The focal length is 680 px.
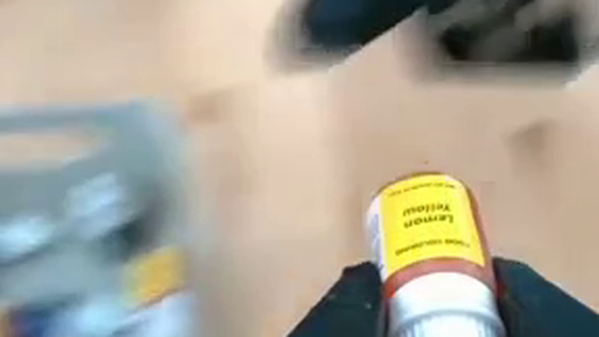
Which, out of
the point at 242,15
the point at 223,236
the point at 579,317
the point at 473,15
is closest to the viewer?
the point at 579,317

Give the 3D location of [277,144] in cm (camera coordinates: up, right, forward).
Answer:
(1.2, -1.0, 34.7)

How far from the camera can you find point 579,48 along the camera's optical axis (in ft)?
0.591

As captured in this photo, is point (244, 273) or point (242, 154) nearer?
point (244, 273)

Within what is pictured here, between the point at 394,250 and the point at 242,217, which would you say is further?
the point at 242,217

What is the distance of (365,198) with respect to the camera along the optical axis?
325mm

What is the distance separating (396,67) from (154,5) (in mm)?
153

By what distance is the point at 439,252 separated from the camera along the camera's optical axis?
90mm

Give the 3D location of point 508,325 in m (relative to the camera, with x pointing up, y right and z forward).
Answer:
(-0.021, 0.028, 0.087)

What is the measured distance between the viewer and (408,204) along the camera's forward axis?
3.82 inches

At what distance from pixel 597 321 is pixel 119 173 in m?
0.218

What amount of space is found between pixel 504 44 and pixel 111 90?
9.64 inches

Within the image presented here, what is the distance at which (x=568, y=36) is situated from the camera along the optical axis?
17.9cm

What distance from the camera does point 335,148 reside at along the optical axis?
1.130 ft

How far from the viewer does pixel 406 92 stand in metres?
0.366

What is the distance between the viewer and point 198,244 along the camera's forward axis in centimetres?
31.4

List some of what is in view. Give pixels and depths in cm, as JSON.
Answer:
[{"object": "yellow-labelled food coloring bottle", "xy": [427, 244], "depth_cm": 9.2}]

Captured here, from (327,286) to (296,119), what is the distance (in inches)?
3.89
